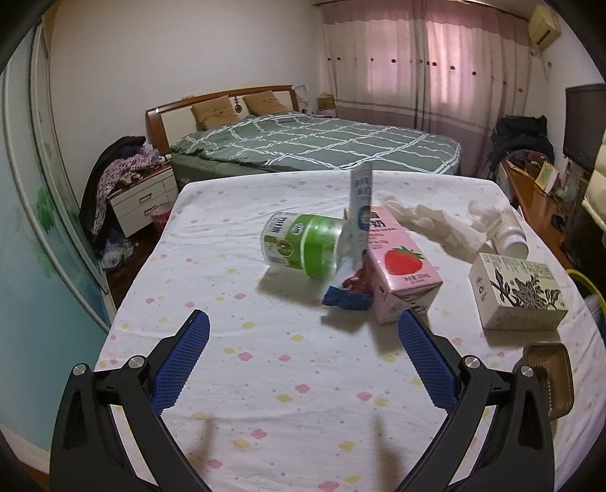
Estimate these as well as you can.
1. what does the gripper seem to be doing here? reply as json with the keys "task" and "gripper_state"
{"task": "reaching toward items on a table, likely to pick one up", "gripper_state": "open"}
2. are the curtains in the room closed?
yes, the curtains are drawn across the window.
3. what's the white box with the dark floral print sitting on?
it's sitting on the table covered with a white patterned cloth.
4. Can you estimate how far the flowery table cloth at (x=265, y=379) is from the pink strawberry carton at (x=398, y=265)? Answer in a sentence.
They're about 13.0 centimetres apart.
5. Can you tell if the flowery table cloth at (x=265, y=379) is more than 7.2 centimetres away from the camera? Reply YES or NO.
YES.
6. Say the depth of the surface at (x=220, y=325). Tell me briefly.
18.2 centimetres or so.
